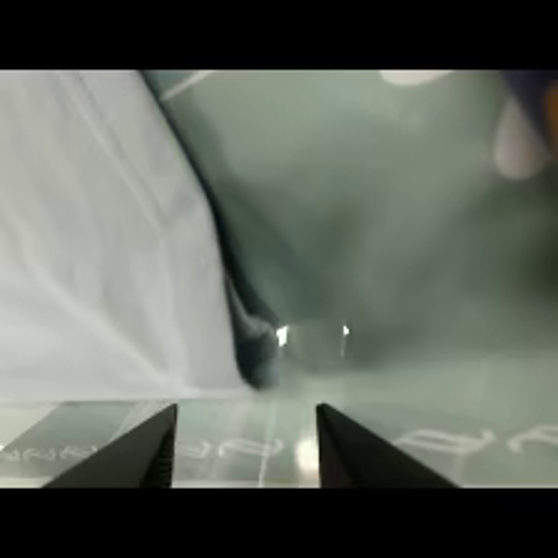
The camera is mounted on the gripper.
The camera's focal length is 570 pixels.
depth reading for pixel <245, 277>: 17.3 centimeters
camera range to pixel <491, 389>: 16.2 centimeters
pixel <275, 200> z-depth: 14.9 centimeters
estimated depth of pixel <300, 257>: 15.9 centimeters
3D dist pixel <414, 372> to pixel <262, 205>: 6.8 centimeters
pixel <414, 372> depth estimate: 17.0 centimeters
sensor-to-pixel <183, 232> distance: 16.2 centimeters
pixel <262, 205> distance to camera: 15.2 centimeters
